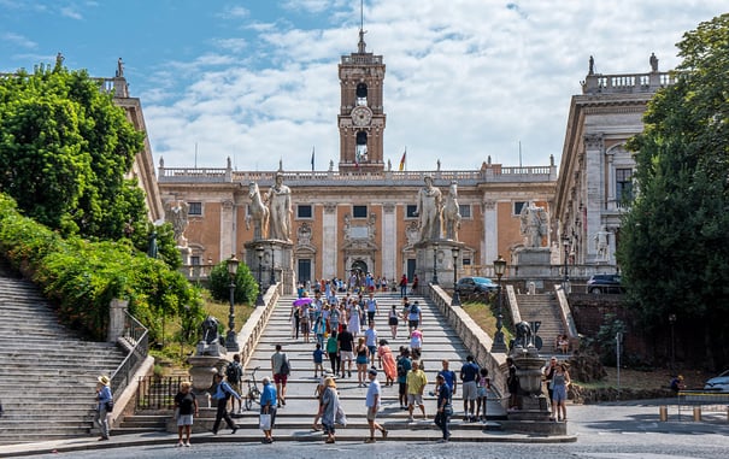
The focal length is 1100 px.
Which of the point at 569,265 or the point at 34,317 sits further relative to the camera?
the point at 569,265

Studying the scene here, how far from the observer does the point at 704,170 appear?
129 feet

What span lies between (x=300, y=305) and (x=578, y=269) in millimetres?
20327

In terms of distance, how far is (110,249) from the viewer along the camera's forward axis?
112 ft

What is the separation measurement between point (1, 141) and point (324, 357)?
1520 cm

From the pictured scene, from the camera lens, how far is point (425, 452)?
19.7m

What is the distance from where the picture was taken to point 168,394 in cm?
2453

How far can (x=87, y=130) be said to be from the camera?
41.4 m

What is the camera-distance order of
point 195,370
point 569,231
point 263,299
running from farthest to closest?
point 569,231 → point 263,299 → point 195,370

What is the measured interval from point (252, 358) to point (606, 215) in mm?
33137

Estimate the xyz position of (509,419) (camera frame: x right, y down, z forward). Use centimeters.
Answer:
(308, 405, 2342)

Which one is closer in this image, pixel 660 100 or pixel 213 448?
pixel 213 448

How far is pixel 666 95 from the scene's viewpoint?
140ft

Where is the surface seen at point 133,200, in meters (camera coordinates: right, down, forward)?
(-8.97, -1.12, 42.66)

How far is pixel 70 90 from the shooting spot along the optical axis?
42625 mm

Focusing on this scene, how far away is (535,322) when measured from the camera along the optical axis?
39844 millimetres

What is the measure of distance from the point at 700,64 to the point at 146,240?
71.2ft

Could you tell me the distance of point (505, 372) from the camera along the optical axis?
25766 mm

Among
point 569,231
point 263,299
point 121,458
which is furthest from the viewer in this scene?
point 569,231

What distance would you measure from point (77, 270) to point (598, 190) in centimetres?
3585

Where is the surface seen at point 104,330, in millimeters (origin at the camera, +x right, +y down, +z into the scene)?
(-6801, 2645, 28750)

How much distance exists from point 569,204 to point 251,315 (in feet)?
140

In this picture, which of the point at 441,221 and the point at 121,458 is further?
the point at 441,221
